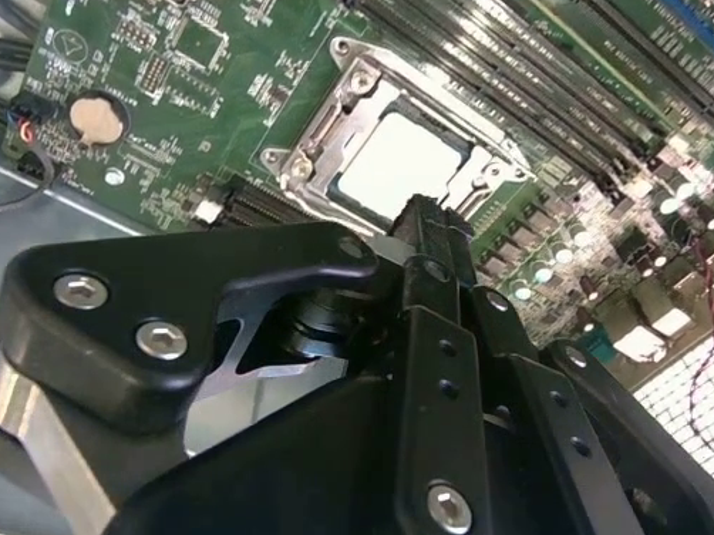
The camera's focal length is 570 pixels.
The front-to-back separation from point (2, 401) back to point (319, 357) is three centimetres.
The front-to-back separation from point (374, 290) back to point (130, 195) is fifteen centimetres.
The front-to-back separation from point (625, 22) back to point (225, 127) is four centimetres.
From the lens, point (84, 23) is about twenty-one centimetres away.
